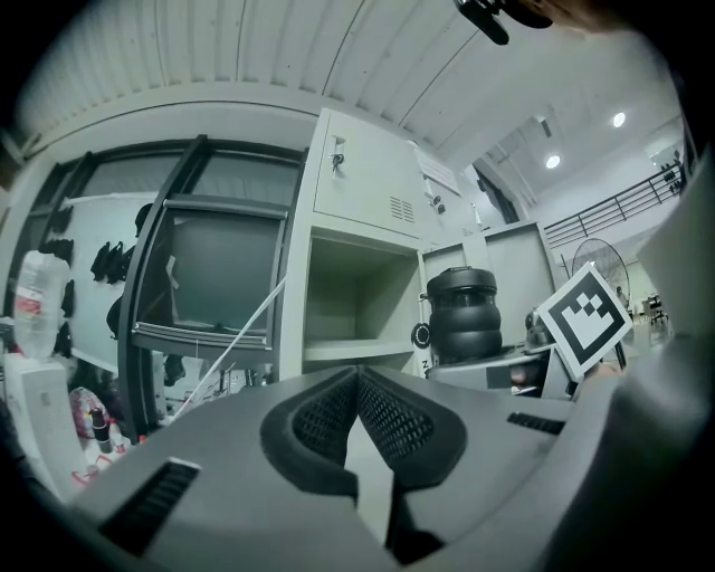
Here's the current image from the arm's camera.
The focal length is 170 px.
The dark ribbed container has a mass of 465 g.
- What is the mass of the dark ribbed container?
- The dark ribbed container has a mass of 465 g.
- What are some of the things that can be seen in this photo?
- There are pale lockers, a dark ribbed container, a square black-and-white marker, a fan, a large clear bottle and a dark-framed window.
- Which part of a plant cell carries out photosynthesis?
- The chloroplast.
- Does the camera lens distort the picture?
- Yes, it is a wide fisheye view with curved lines and dark corners.
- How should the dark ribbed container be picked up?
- Grip its sides and keep it upright.
- Checking: how far is the spot at 225,284 from my camera right now? Report lengths in metres.
- around 0.956 m
